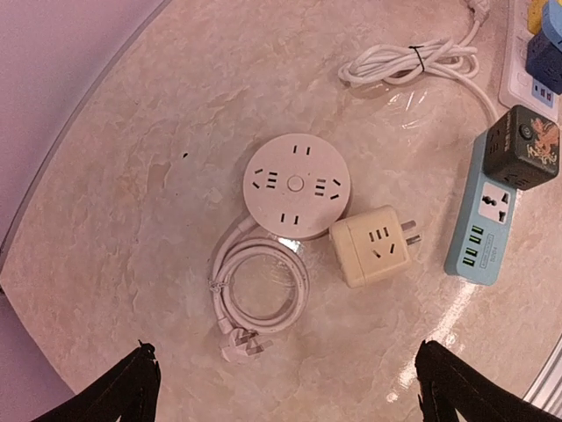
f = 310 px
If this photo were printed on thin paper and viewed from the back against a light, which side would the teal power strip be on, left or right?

Left

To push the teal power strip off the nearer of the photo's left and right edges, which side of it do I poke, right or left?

Left

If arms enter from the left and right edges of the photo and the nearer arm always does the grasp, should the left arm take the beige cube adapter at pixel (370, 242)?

No

